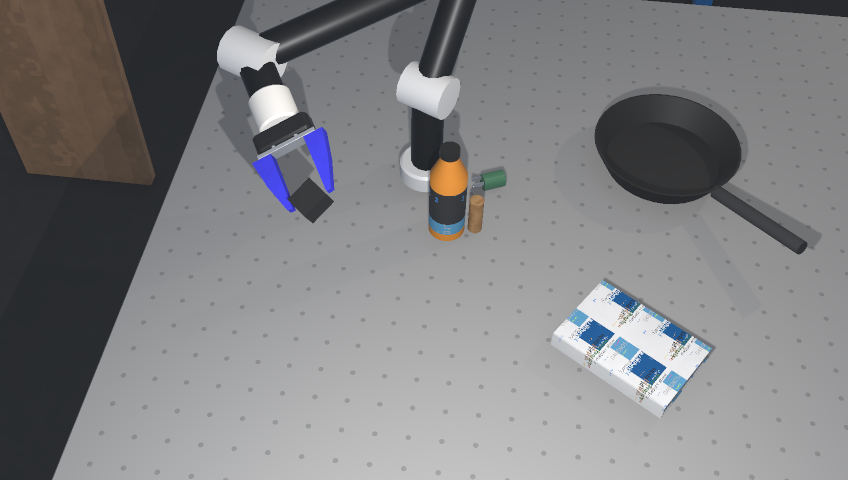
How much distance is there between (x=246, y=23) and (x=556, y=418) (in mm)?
996

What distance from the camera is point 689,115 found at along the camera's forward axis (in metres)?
1.619

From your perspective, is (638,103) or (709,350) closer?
(709,350)

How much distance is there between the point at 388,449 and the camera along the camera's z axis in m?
1.234

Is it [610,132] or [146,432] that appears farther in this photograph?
[610,132]

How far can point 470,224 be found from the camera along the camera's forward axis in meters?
1.461

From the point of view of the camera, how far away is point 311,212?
1221mm

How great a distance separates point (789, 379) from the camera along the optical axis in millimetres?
1311

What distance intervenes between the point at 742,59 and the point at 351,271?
870 millimetres

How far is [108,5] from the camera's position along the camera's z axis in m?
3.297

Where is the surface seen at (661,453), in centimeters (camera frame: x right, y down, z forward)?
(31.3, 28.1, 123.6)

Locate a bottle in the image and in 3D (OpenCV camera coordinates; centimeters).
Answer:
[448, 194], at (3.6, -6.7, 138.1)

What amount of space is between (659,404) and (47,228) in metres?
1.967

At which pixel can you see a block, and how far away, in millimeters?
(310, 200), 1219 millimeters

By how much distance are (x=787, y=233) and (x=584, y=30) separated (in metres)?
0.616

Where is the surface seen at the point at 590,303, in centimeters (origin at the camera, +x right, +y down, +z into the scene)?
(24.0, 9.2, 135.5)

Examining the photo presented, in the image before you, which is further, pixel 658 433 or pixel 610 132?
pixel 610 132

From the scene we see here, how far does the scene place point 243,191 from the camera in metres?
1.525

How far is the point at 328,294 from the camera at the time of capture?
139.5cm
